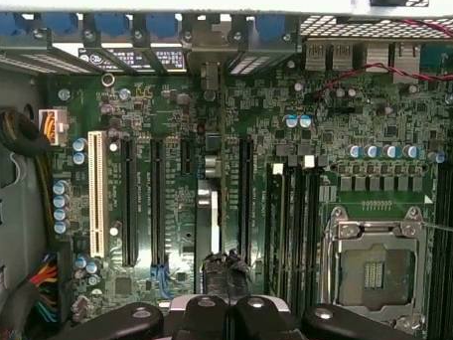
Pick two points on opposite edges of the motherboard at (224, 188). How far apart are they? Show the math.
True span ≈ 28.1 cm
Edge pixels: (54, 183), (451, 196)
Span in pixels = √((451 - 54)² + (196 - 183)²) = 397 px
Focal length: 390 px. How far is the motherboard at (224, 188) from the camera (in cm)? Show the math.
Distance = focal length · true span / span in pixels = 390 · 28.1 / 397 = 27.6 cm
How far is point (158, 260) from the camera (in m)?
0.279
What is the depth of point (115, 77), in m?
0.268
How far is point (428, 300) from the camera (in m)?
0.287
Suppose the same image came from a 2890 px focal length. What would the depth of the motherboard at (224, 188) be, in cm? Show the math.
Distance = focal length · true span / span in pixels = 2890 · 28.1 / 397 = 204.6 cm
